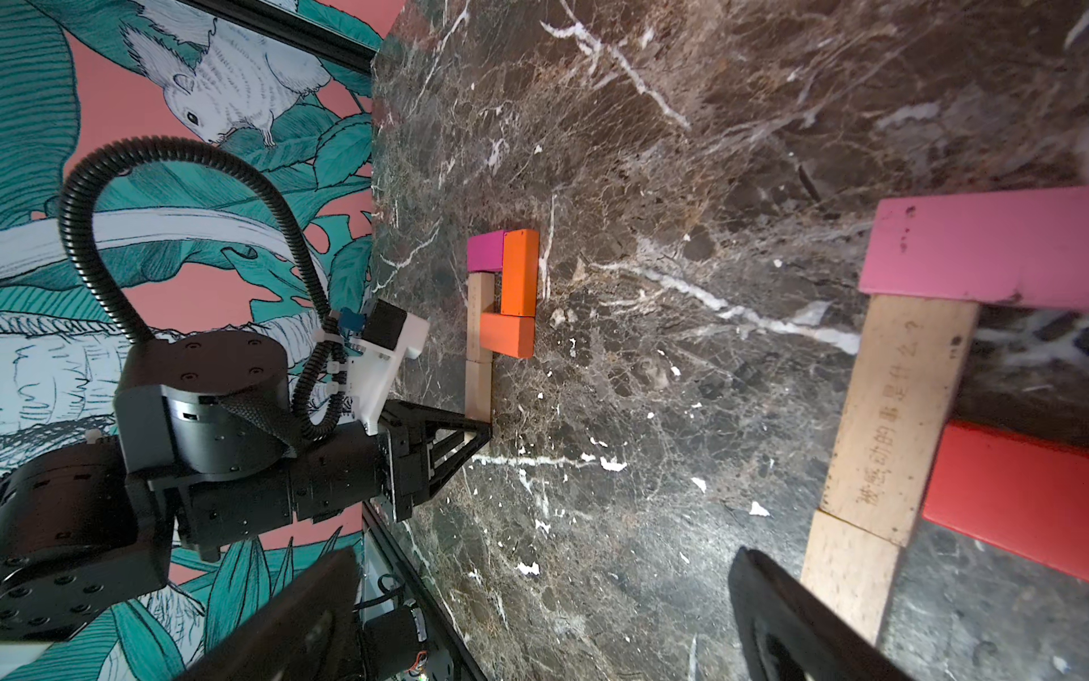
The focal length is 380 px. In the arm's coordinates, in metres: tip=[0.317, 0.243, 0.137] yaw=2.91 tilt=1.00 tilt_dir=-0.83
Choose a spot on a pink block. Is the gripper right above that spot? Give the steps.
Pink block: at (979, 251)
Where the gripper would land: (761, 478)
Error right in the picture ≈ 0.068 m
Error up in the picture ≈ 0.080 m
Picture right, in the arm's axes = (cos(yaw), sin(yaw)) = (cos(2.91), sin(2.91)) = (-0.973, 0.230)
Picture up, in the arm's axes = (-sin(yaw), cos(yaw)) = (-0.230, -0.973)
Move = error right × picture right + error up × picture up = 0.068 × (-0.973, 0.230) + 0.080 × (-0.230, -0.973) = (-0.085, -0.062) m
Goal = tip + move = (0.317, 0.243) + (-0.085, -0.062) = (0.232, 0.181) m
Length of the move = √((-0.085)² + (-0.062)²) = 0.105 m
Lined up (within 0.02 m)? 0.105 ≥ 0.02, so no
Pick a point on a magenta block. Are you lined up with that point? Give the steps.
Magenta block: at (486, 251)
Where the gripper would land: (761, 478)
Error right in the picture ≈ -0.210 m
Error up in the picture ≈ 0.137 m
Picture right, in the arm's axes = (cos(yaw), sin(yaw)) = (cos(2.91), sin(2.91)) = (-0.973, 0.230)
Picture up, in the arm's axes = (-sin(yaw), cos(yaw)) = (-0.230, -0.973)
Move = error right × picture right + error up × picture up = -0.210 × (-0.973, 0.230) + 0.137 × (-0.230, -0.973) = (0.173, -0.182) m
Goal = tip + move = (0.317, 0.243) + (0.173, -0.182) = (0.490, 0.061) m
Length of the move = √(0.173² + (-0.182)²) = 0.251 m
Lined up (within 0.02 m)? 0.251 ≥ 0.02, so no
